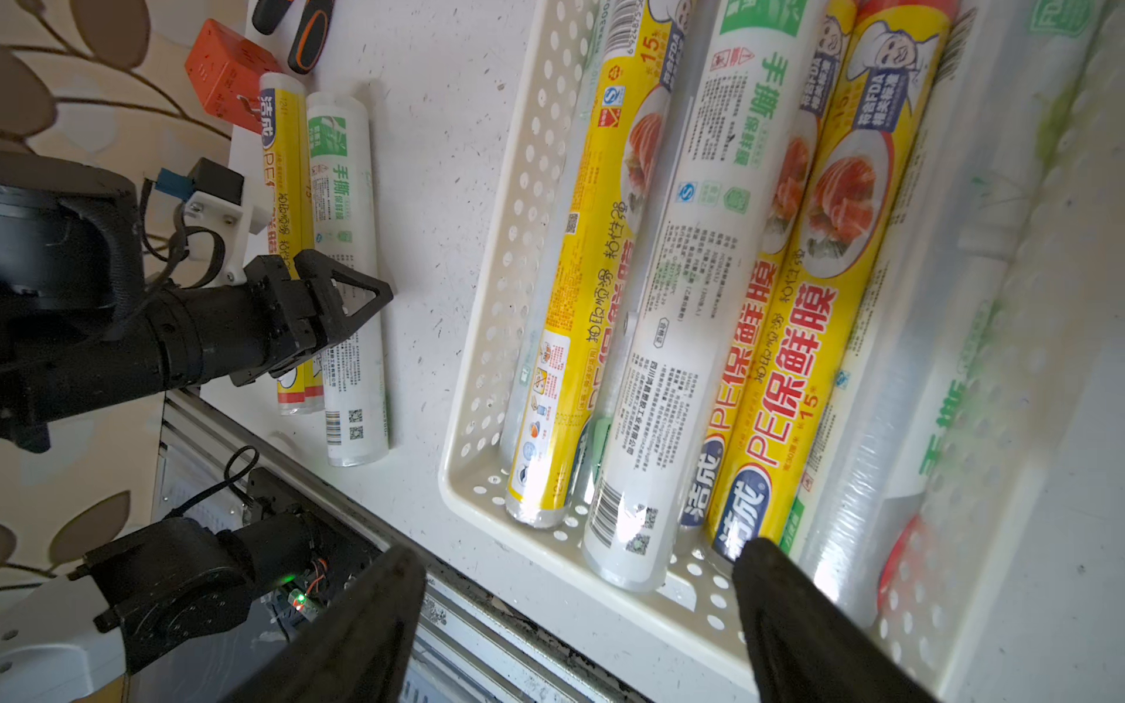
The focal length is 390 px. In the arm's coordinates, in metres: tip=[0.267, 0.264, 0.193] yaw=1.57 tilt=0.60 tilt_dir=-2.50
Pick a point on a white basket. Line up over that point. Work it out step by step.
White basket: pixel (487, 341)
Going straight down, the gripper lands at: (650, 460)
Offset right in the picture: about -0.106 m
Offset up in the picture: about 0.056 m
Picture right, in the arm's axes = (cos(yaw), sin(yaw)) = (cos(1.57), sin(1.57)) = (0.001, 1.000)
Picture up, in the arm's axes = (-sin(yaw), cos(yaw)) = (-1.000, 0.001)
Move = offset right * picture right + offset up * picture up = -0.106 * (0.001, 1.000) + 0.056 * (-1.000, 0.001) = (-0.056, -0.106) m
Goal = tip + move = (0.267, 0.264) + (-0.056, -0.106) = (0.211, 0.158) m
Distance to move = sqrt((-0.056)^2 + (-0.106)^2) = 0.120 m
Lined up already (within 0.02 m)? 0.120 >= 0.02, so no
